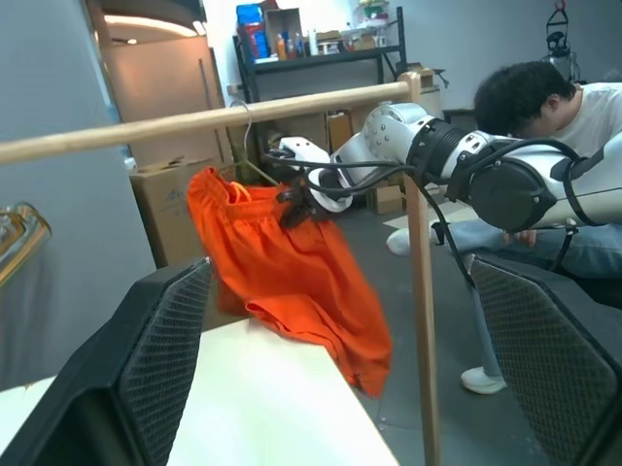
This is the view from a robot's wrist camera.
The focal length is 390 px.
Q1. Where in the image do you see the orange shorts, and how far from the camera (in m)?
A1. x=291, y=261, 0.505 m

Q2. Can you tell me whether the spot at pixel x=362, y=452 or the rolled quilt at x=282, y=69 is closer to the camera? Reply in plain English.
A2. I can't answer that: there isn't a rolled quilt in the photo.

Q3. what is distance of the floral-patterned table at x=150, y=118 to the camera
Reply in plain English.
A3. I'd need a view that shows the floral-patterned table, and this one doesn't.

